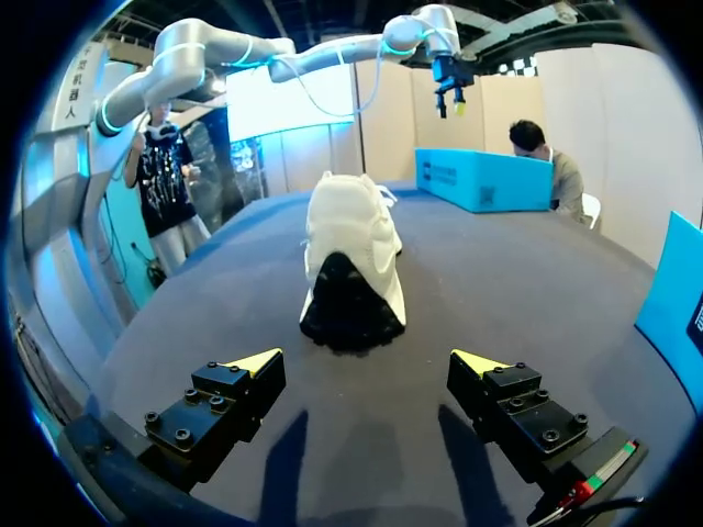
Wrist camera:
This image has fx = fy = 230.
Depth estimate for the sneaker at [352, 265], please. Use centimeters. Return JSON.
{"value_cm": 15}
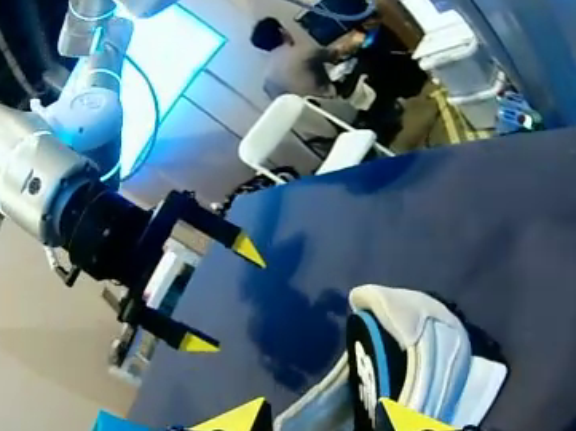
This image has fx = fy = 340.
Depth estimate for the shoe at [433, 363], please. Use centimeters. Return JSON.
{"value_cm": 17}
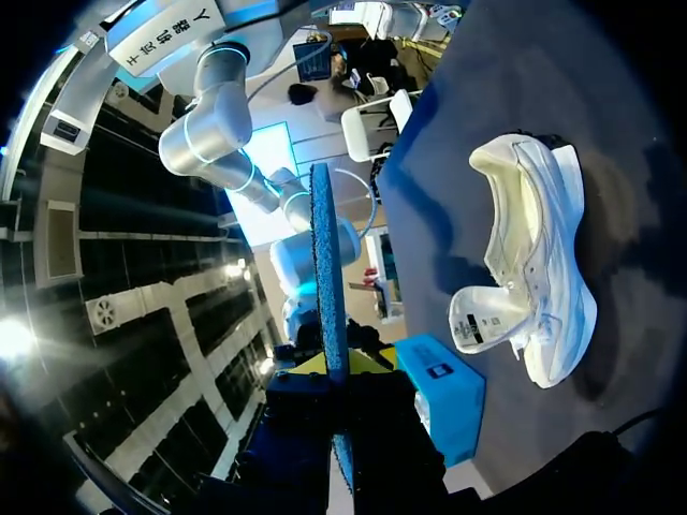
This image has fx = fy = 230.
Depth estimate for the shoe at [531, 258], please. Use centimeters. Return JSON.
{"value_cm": 13}
